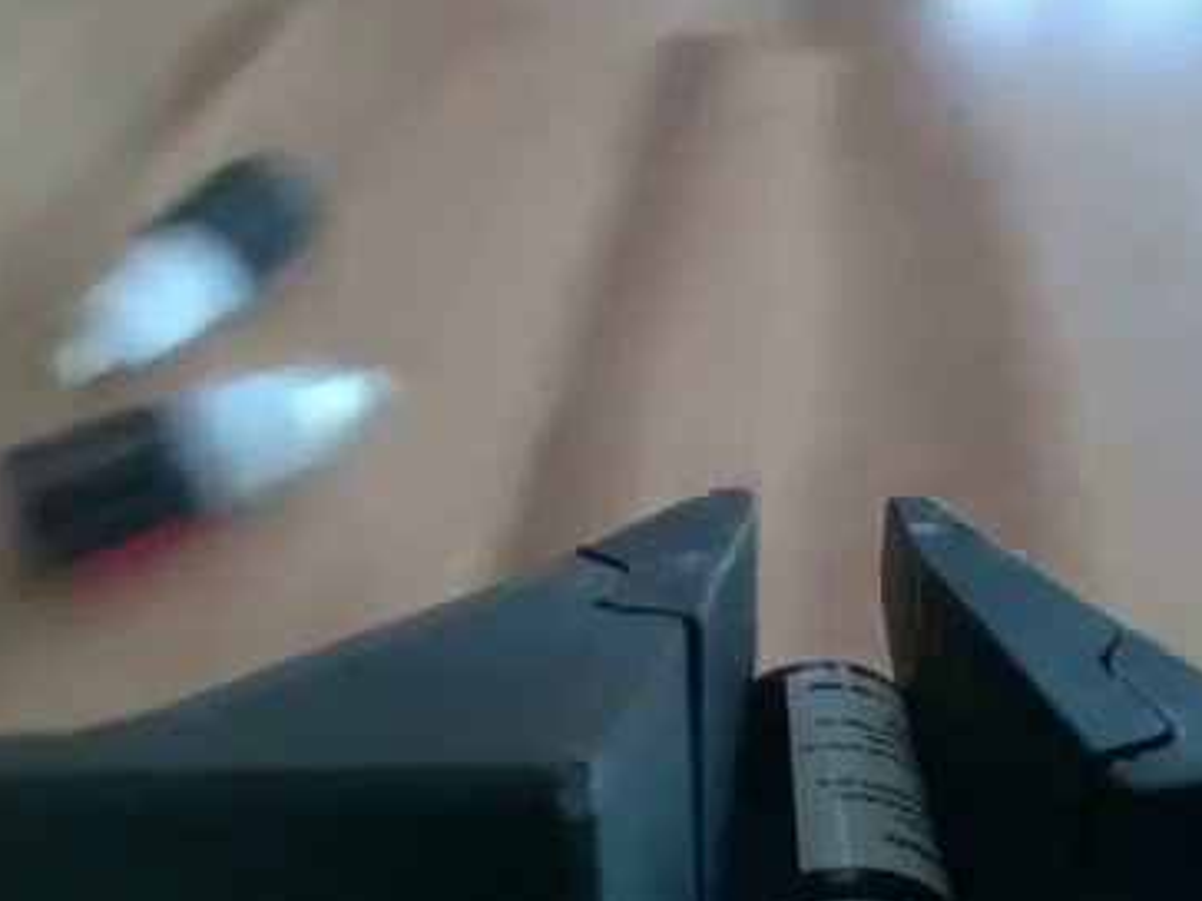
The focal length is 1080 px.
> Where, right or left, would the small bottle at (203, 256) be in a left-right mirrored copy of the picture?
right
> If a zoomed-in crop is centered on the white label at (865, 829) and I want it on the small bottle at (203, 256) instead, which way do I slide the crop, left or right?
left
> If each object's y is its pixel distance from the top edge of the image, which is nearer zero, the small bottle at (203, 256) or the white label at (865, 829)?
the small bottle
